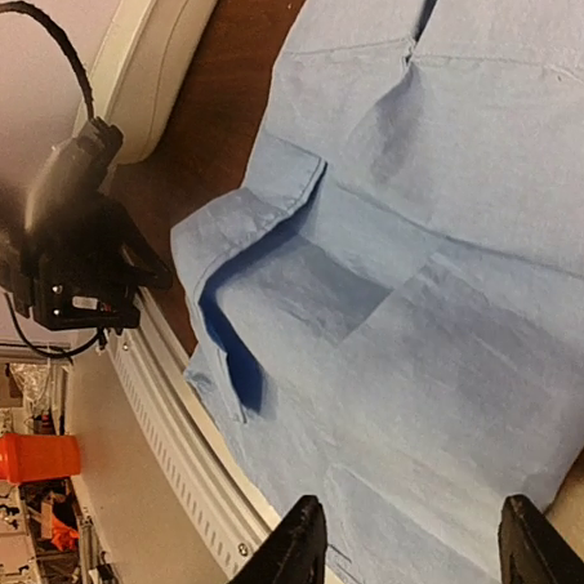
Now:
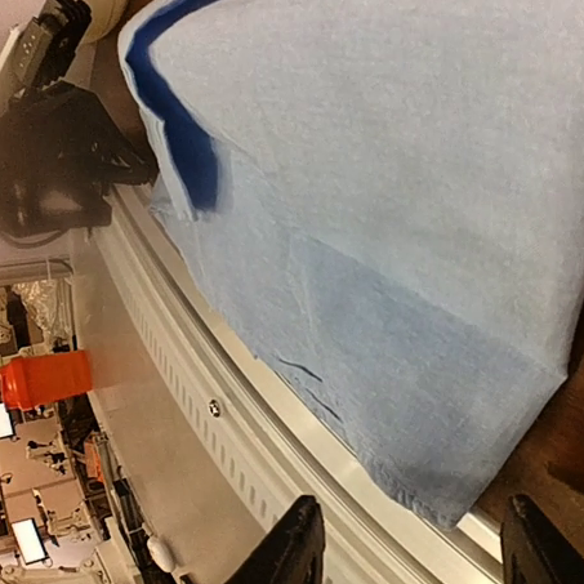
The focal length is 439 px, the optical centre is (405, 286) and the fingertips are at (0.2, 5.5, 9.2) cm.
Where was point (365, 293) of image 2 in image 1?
[386, 519]
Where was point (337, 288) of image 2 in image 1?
[366, 510]
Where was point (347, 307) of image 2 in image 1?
[373, 525]
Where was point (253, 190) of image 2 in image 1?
[298, 418]
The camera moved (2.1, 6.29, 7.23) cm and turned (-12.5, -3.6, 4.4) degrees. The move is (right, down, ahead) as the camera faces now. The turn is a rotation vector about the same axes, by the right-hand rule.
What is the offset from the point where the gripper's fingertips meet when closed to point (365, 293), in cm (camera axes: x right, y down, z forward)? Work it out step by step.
Same point in image 1: (386, 519)
Lens distortion: too large to triangulate
Depth by eye ~ 12.1 cm
Right of the camera = (x - centre x) * depth / focal length = (365 - 405) * 12.1 / 439 = -1.1 cm
Down from the camera = (y - centre y) * depth / focal length = (293 - 286) * 12.1 / 439 = 0.2 cm
From the fingertips = (right, down, depth) - fingertips = (-1.1, 0.2, 12.1) - (0.2, 5.5, 9.2) = (-1.3, -5.3, 2.9) cm
If I closed now, would that point be between the fingertips? no
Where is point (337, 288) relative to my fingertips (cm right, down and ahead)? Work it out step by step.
Same point in image 1: (366, 510)
Lens distortion: too large to triangulate
Depth by eye ~ 12.9 cm
Right of the camera = (x - centre x) * depth / focal length = (337 - 405) * 12.9 / 439 = -2.0 cm
Down from the camera = (y - centre y) * depth / focal length = (288 - 286) * 12.9 / 439 = 0.1 cm
From the fingertips = (right, down, depth) - fingertips = (-2.0, 0.1, 12.9) - (0.2, 5.5, 9.2) = (-2.2, -5.4, 3.7) cm
If I closed now, would that point be between the fingertips? no
